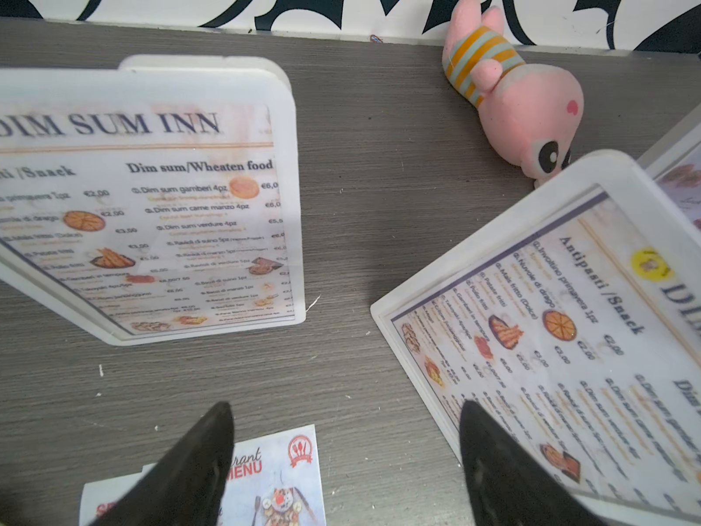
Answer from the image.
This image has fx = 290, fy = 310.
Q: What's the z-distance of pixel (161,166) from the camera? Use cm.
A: About 12.2cm from the camera.
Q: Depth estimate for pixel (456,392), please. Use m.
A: Its depth is about 0.239m.
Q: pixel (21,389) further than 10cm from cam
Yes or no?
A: Yes
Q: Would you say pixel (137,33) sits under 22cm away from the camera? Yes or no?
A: No
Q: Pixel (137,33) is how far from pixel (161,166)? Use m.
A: The distance is about 0.365m.
